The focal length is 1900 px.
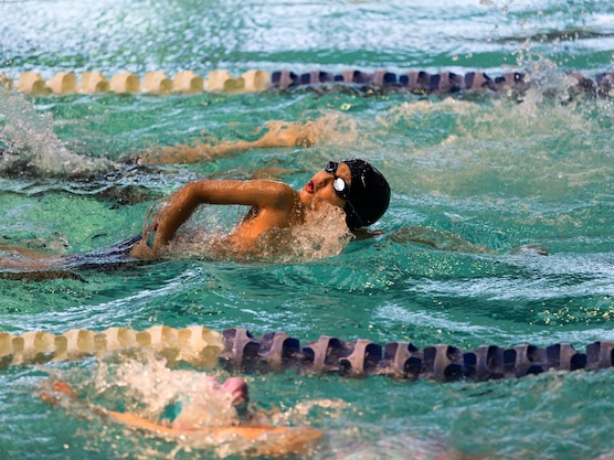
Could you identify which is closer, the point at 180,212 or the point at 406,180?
the point at 180,212

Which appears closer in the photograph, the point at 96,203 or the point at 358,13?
the point at 96,203

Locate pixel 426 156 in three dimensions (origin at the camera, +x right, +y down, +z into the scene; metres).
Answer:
(0.68, -0.42, 10.69)

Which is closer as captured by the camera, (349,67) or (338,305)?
(338,305)

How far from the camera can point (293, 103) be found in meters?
12.6

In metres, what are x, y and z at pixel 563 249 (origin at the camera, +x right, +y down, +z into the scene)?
(1.15, 0.09, 8.48)

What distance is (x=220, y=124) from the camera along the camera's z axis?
39.3ft

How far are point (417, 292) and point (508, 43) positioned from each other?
27.3 ft

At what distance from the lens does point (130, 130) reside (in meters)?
11.8

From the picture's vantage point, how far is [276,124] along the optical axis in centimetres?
1128

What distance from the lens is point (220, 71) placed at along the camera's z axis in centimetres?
1342

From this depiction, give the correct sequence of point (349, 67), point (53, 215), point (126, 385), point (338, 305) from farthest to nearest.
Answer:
1. point (349, 67)
2. point (53, 215)
3. point (338, 305)
4. point (126, 385)

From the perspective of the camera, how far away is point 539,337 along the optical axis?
6.84m

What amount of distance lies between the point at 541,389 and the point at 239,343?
1083mm

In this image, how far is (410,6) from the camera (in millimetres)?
18181

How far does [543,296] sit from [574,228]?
1.53 m

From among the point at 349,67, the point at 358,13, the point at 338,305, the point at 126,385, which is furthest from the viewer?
the point at 358,13

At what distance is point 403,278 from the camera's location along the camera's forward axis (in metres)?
7.87

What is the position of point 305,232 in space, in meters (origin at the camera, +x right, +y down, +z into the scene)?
(-0.01, 0.01, 7.79)

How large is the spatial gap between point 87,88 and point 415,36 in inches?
152

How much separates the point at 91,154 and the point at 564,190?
2597 millimetres

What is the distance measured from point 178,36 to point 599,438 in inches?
454

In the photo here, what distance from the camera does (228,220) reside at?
8534 mm
